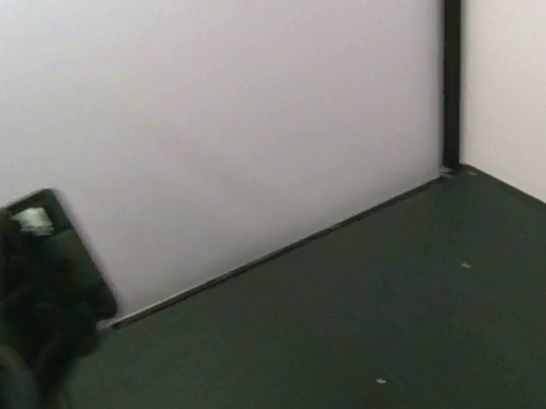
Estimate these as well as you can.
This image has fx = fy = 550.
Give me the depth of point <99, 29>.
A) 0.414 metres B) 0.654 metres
B) 0.654 metres

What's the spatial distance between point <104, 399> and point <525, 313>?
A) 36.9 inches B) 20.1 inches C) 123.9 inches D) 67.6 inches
B) 20.1 inches

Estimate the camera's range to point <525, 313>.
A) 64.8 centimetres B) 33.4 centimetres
A) 64.8 centimetres

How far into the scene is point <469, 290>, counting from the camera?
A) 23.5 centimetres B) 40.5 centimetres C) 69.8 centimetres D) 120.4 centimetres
C) 69.8 centimetres

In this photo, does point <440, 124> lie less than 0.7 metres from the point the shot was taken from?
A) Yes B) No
B) No

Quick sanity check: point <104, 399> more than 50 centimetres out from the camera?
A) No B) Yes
B) Yes

